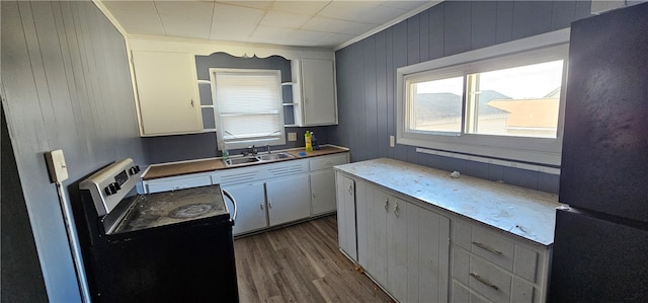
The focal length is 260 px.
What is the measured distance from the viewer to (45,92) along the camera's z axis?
946 millimetres

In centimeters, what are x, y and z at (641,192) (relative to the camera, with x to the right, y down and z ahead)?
(78, 10, 64)

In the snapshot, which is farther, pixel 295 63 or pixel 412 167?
pixel 295 63

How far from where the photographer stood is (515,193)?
1.50 meters

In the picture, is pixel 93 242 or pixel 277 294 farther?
pixel 277 294

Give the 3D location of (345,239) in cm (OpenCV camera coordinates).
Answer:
(20, 82, 241)

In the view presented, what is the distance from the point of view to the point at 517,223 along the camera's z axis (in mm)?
1134

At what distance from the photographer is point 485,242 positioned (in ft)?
3.91

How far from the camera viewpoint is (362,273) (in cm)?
220

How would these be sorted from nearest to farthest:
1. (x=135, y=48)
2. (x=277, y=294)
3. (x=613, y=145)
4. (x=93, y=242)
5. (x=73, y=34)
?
(x=613, y=145) → (x=93, y=242) → (x=73, y=34) → (x=277, y=294) → (x=135, y=48)

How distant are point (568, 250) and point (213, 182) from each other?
2.67m

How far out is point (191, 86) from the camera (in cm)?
278

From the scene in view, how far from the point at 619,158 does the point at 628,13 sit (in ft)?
1.17

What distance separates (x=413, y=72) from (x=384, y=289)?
1803mm

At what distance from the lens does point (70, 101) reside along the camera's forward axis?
44.5 inches

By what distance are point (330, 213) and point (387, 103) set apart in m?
1.60

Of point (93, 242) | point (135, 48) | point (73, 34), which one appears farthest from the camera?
point (135, 48)

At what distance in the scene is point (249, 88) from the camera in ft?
10.8

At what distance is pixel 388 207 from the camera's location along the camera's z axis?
1.80m

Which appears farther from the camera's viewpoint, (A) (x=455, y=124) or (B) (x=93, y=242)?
(A) (x=455, y=124)

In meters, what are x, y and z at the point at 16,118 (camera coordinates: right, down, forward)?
(-0.91, -0.10, 0.77)

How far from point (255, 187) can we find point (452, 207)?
2.09m

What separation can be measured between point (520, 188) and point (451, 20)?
4.14 ft
